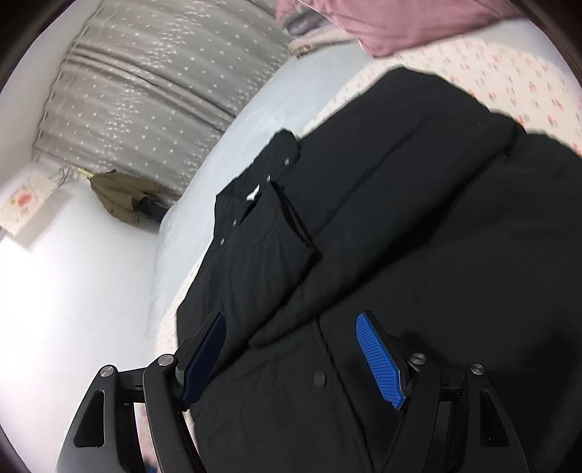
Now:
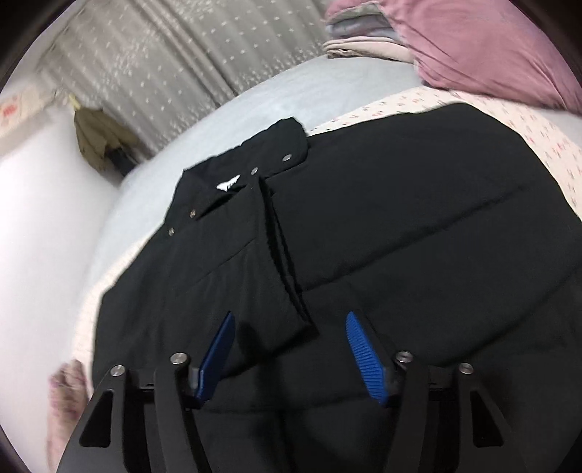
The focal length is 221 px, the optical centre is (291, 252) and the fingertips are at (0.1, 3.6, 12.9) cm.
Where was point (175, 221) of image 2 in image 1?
[223, 233]
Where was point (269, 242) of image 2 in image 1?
[285, 216]
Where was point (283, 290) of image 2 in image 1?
[300, 240]
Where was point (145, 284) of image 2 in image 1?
[213, 281]
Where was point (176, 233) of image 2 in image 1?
[226, 240]
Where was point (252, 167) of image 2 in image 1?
[266, 176]
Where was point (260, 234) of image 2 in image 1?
[279, 213]
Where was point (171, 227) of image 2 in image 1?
[222, 238]
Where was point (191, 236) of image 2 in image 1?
[238, 236]
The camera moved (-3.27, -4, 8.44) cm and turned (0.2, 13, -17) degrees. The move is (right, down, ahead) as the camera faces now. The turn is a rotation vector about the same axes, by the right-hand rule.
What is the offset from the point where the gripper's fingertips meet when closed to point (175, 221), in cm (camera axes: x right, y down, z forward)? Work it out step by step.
In image 1: (223, 233)
Lens distortion: too large to triangulate
Depth: about 29.4 cm
Right of the camera: about -17.2 cm
Down from the camera: about -4.5 cm
Offset = (right, down, depth) - fingertips = (-17.2, -4.5, 29.4) - (0.1, 3.6, 12.9) = (-17.3, -8.1, 16.5) cm
Between the fingers? no
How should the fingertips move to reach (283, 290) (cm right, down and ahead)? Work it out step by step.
In image 1: (300, 240)
Lens distortion: small
With the camera's turn undone = (300, 240) rotated by (-0.2, -13, 17) degrees = (253, 236)
Shift in y = 236 - 290 = -54 px
Pixels from centre = 236 - 252 = -16 px
Depth = (focal length * move down - pixels from centre * move ahead) / shift = (221 * (-4) - (-16) * 8.44) / (-54) = (-884 - (-135.04)) / (-54) = -748.96 / (-54) = 13.9 cm
Right of the camera = (x - centre x) * depth / focal length = (283 - 291) * 13.9 / 221 = -0.5 cm
Down from the camera = (y - centre y) * depth / focal length = (290 - 252) * 13.9 / 221 = 2.4 cm
Offset = (right, down, depth) - fingertips = (-0.5, 2.4, 13.9) - (0.1, 3.6, 12.9) = (-0.6, -1.2, 1.0) cm
Between the fingers? maybe
